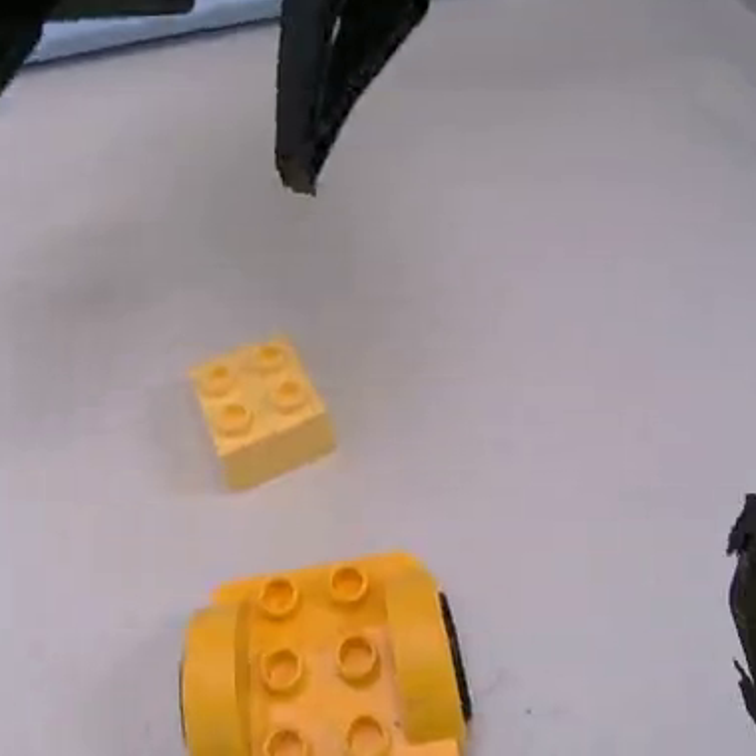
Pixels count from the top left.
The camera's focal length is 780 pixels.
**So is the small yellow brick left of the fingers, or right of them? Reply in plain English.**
Horizontally, the small yellow brick is offset from the gripper to the left.

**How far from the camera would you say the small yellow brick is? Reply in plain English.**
In this image, the depth of the small yellow brick is roughly 8.6 inches.

